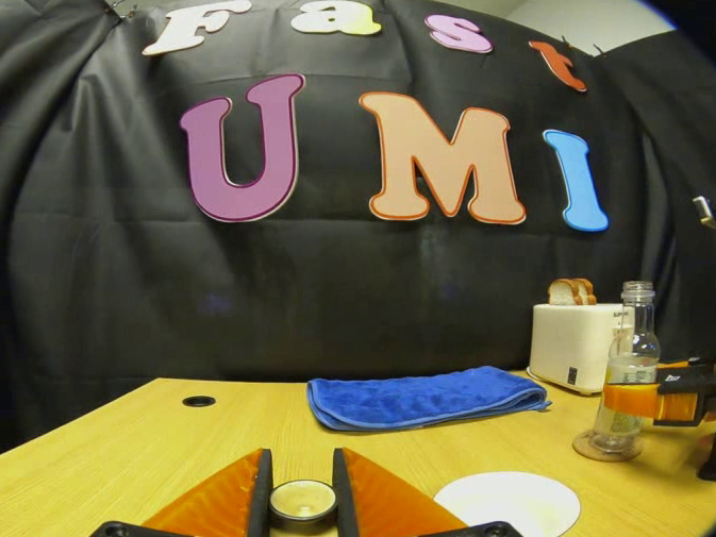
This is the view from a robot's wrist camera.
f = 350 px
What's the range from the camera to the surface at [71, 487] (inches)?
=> It's about 5.6 inches away.
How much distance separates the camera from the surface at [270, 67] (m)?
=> It's roughly 0.648 metres from the lens.
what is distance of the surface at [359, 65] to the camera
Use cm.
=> The depth is 67.2 centimetres.
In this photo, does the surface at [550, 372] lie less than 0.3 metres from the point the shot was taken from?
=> no
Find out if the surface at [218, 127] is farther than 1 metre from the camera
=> no
